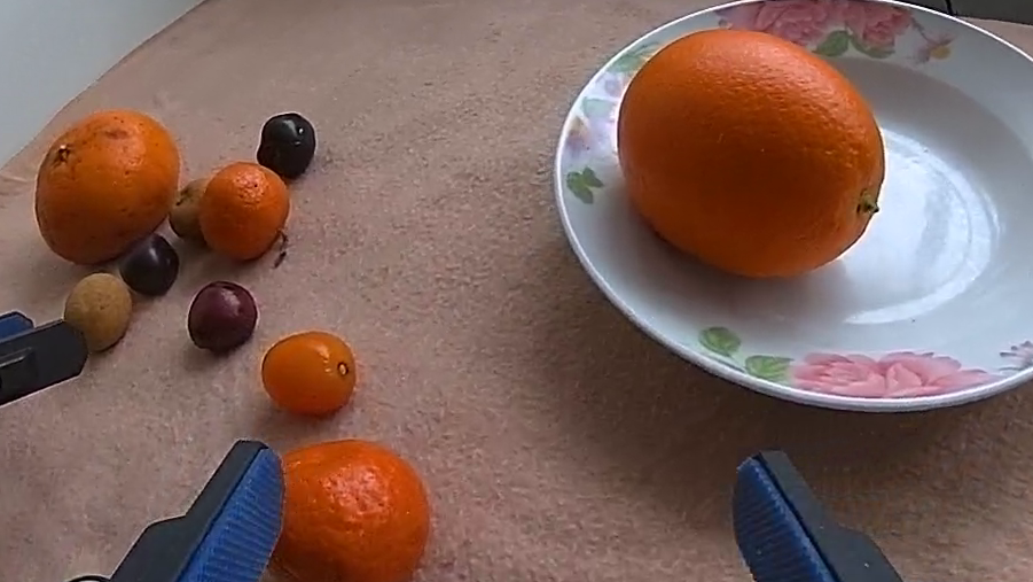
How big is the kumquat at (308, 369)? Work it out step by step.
True size ~ 2.5 cm
Edges: (308, 331), (308, 418)
Size in the image = 418 - 331 = 87 px
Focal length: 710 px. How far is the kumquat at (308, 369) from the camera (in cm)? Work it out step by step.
Distance = focal length * true size / size in the image = 710 * 2.5 / 87 = 20.4 cm
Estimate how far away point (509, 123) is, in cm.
28.1
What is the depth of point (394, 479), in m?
0.153
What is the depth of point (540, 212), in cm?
24.1
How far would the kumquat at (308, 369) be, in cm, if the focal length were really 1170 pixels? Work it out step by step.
Distance = focal length * true size / size in the image = 1170 * 2.5 / 87 = 33.6 cm
